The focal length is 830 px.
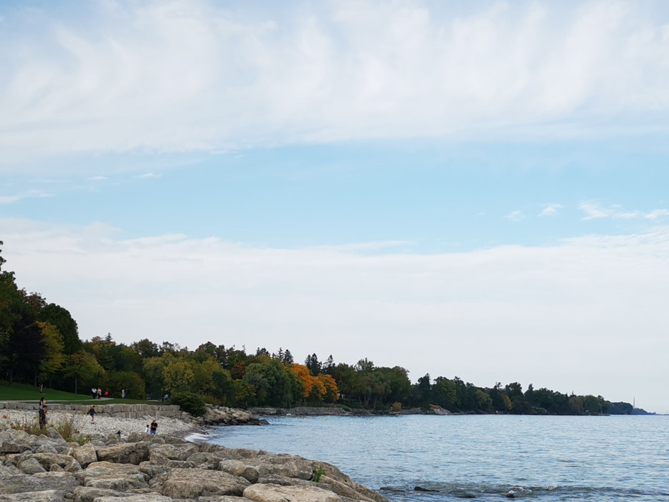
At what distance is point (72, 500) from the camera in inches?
535

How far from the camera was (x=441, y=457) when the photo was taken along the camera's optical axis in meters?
54.0

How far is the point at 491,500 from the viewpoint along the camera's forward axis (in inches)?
1151

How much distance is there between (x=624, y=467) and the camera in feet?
153

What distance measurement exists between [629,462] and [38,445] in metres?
39.5

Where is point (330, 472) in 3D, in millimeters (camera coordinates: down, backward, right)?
(6839, -24997, -80)

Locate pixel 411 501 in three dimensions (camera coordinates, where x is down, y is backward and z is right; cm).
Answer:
(912, -2910, 282)

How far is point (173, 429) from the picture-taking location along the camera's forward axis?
231ft

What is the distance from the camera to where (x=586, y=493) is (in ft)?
105

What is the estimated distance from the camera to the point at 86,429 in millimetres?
44967

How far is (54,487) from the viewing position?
589 inches

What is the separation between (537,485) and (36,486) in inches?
989

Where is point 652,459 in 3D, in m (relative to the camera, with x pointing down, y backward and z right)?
(14.73, -54.78, 22.54)

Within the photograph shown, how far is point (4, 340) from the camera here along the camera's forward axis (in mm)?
75783
